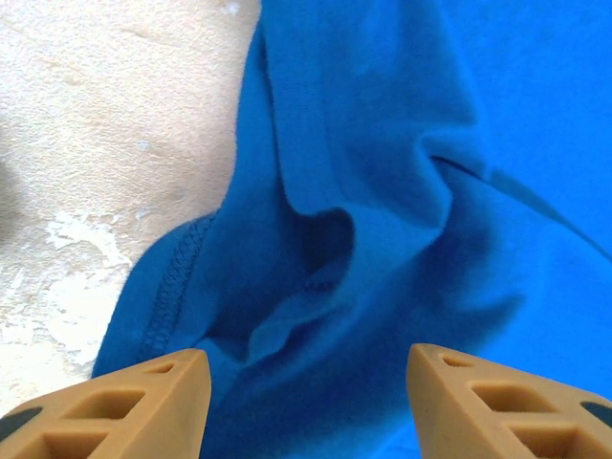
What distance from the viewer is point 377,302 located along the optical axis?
4.46 inches

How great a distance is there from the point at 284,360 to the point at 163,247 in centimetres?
4.7

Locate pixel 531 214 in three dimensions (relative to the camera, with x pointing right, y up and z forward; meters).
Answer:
(0.074, 0.004, 0.120)

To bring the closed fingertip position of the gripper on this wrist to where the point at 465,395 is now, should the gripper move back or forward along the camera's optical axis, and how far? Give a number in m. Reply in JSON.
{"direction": "back", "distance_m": 0.027}

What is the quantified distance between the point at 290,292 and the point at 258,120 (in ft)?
0.165

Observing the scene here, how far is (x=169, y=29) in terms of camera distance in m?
0.097

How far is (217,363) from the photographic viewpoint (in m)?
0.104

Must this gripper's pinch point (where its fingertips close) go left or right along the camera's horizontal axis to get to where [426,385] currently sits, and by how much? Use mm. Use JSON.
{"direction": "right", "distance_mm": 26}

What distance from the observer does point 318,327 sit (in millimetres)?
108

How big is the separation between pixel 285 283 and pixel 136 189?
1.94 inches

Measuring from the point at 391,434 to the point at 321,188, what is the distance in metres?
0.075

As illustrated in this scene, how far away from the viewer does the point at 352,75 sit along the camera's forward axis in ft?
0.355

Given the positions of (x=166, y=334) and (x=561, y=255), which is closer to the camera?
(x=166, y=334)

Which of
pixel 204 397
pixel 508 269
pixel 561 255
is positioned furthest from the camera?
pixel 561 255

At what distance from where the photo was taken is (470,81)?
11.0 centimetres

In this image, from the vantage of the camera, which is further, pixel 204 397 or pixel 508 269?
pixel 508 269

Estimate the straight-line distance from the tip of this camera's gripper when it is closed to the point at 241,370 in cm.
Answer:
2.3

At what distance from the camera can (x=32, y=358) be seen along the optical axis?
0.337ft

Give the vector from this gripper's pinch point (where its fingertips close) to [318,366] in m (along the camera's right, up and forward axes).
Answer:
(0.004, -0.007, 0.017)

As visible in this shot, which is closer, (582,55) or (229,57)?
(229,57)

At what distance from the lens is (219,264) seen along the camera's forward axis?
0.105m

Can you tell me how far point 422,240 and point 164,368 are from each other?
7.5 centimetres

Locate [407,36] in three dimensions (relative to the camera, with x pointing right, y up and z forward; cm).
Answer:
(3.1, 5.6, 10.8)

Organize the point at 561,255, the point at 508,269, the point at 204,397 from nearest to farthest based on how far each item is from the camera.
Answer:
the point at 204,397, the point at 508,269, the point at 561,255

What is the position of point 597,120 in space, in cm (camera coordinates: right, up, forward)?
(10.4, 3.8, 12.9)

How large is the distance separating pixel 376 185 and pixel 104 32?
8.3 cm

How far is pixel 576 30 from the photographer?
0.122 meters
